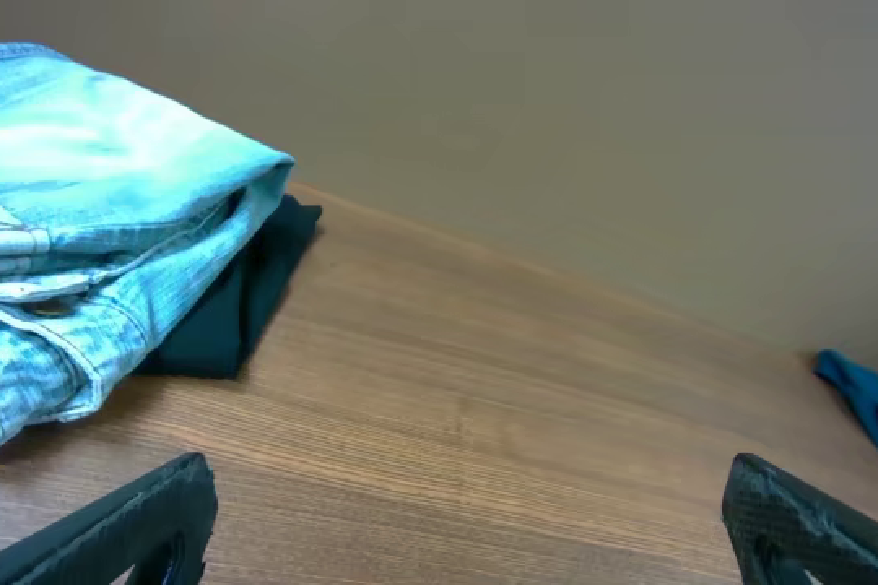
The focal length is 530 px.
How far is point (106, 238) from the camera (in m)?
0.281
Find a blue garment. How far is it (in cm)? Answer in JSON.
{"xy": [117, 194], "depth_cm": 31.3}
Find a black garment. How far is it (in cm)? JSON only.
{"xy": [204, 350], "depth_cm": 30.1}
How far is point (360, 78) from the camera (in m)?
0.535
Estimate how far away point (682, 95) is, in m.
0.551
